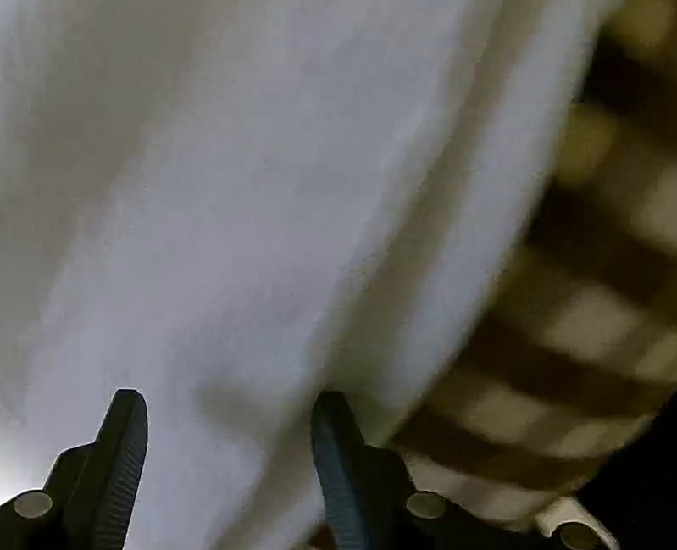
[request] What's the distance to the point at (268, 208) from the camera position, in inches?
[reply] 4.1 inches
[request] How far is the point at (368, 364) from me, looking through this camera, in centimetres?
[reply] 11.2 centimetres
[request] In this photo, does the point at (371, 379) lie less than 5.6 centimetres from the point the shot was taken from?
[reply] No
